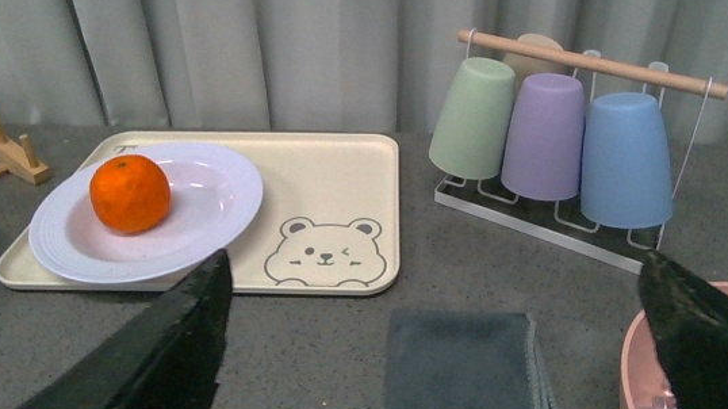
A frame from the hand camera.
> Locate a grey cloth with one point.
(x=467, y=385)
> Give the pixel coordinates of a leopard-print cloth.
No leopard-print cloth visible
